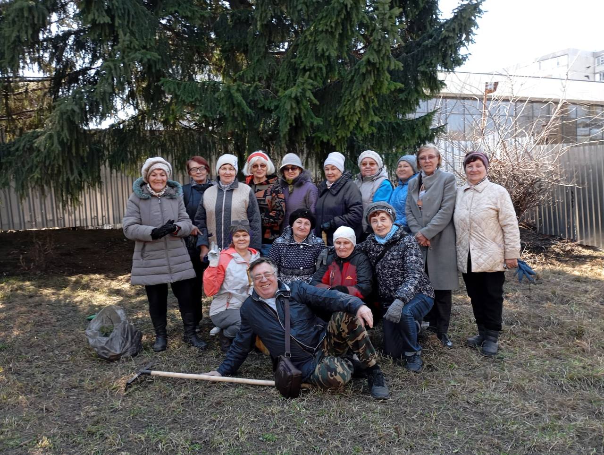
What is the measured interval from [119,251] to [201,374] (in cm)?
588

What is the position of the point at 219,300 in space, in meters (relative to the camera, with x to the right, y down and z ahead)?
(-0.73, 0.64, 4.18)

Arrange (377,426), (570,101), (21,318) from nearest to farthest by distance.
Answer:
(377,426)
(21,318)
(570,101)

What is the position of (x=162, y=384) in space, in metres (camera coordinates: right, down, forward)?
(-1.06, 1.19, 3.59)

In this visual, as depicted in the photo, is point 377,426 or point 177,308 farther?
point 177,308

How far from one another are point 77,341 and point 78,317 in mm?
887

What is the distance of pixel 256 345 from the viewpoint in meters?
4.12

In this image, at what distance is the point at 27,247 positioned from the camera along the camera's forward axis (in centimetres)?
882

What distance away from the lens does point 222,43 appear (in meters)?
6.56

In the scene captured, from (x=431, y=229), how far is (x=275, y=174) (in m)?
1.65

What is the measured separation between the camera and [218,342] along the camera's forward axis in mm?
4535

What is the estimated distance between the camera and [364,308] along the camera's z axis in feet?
10.5

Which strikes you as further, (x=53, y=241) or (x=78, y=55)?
(x=53, y=241)

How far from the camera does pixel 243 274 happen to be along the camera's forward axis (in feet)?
13.5

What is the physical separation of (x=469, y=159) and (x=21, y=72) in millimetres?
5978

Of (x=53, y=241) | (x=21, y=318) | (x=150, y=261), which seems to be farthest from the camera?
(x=53, y=241)

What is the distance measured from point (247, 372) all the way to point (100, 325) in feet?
4.83

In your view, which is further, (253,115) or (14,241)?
(14,241)

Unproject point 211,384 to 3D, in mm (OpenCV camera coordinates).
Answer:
(-687, 1188, 3588)

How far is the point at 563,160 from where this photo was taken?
8805mm

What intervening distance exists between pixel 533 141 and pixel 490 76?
2161 millimetres

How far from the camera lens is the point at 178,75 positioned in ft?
21.8

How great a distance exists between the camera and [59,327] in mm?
5180
